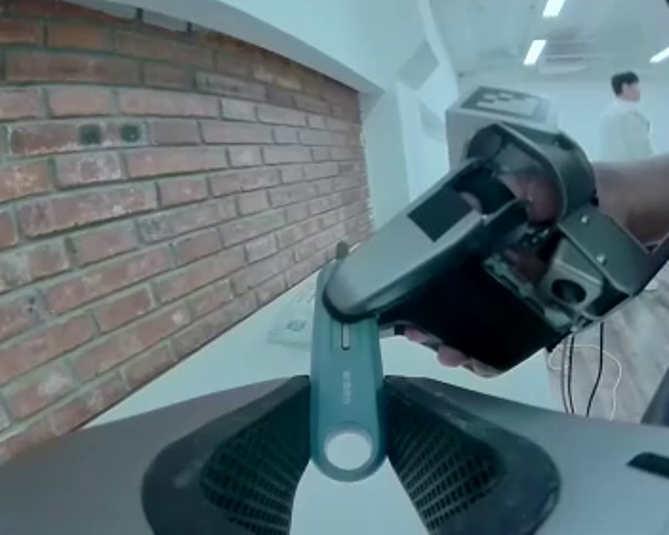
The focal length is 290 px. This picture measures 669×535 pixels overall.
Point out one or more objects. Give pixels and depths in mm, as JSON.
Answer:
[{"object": "utility knife", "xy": [349, 396], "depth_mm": 109}]

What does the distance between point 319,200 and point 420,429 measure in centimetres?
88.8

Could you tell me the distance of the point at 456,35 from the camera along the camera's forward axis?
3.17m

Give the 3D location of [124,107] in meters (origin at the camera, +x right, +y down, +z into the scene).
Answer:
(-0.357, -0.263, 0.379)

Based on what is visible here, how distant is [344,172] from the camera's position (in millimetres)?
1069

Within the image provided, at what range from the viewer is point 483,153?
124mm

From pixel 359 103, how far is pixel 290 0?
27.63 inches

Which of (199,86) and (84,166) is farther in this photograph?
(199,86)

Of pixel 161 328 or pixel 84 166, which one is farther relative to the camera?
pixel 161 328

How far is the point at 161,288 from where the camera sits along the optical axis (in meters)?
0.48

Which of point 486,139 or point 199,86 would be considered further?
point 199,86

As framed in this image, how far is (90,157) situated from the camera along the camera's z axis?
1.135 ft

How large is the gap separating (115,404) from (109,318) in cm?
14.7

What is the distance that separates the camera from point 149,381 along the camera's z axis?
454 mm

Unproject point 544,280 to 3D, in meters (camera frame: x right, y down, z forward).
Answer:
(0.100, 0.008, 0.119)

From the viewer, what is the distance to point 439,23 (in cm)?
287.4

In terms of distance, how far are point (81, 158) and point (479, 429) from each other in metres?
0.54

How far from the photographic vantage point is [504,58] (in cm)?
390.7
